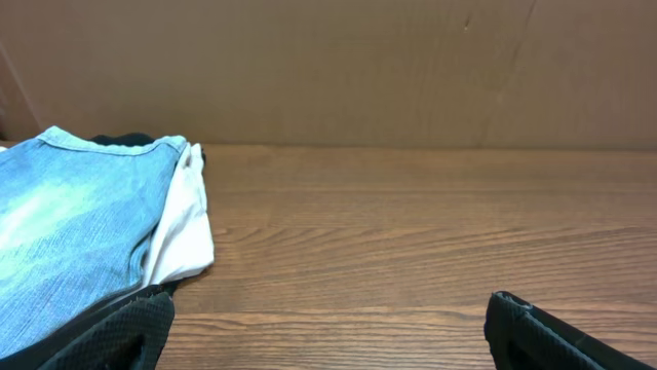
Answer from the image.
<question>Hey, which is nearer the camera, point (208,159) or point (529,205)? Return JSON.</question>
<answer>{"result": "point (529,205)"}</answer>
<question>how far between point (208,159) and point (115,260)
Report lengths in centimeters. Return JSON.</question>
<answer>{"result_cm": 31.9}</answer>
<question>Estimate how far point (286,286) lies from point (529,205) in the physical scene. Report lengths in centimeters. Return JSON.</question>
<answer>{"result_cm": 36.8}</answer>
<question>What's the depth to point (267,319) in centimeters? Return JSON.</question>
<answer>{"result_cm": 29.0}</answer>
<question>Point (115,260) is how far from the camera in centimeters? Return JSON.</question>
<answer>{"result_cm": 25.3}</answer>
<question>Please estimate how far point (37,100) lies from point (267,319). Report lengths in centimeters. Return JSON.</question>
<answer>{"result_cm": 56.1}</answer>
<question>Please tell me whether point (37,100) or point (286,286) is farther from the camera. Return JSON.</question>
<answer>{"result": "point (37,100)"}</answer>
